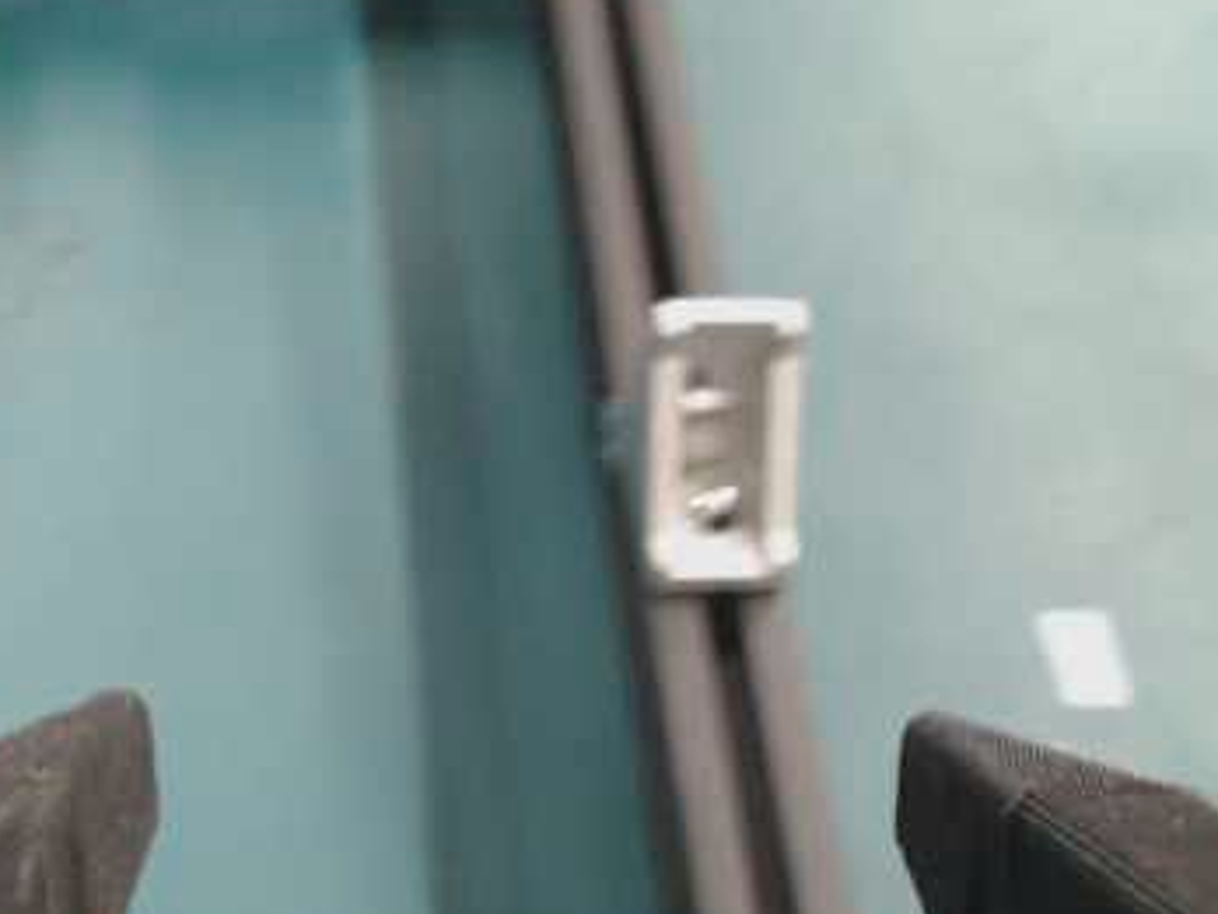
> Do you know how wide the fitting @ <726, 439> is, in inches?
0.8 inches
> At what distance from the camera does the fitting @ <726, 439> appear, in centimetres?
30.8 centimetres
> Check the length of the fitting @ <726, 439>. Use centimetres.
3.8 centimetres
